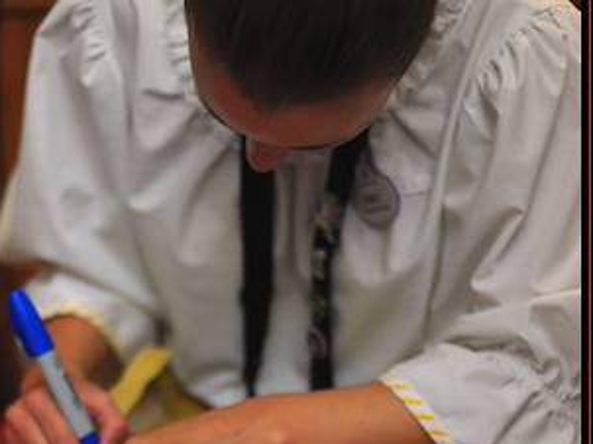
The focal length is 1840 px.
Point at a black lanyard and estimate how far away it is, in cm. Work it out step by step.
Pixel: (319, 260)
Endpoints: (252, 393), (334, 148)
Size in the image = sqrt((334 - 252)**2 + (393 - 148)**2) = 258 px
Physical size ~ 18.7 cm
Distance = focal length * physical size / size in the image = 1840 * 18.7 / 258 = 133.4 cm
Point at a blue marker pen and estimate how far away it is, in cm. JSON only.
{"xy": [52, 370], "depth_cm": 124.0}
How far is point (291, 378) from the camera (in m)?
1.41
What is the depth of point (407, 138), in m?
1.27
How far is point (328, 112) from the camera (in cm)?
106.8
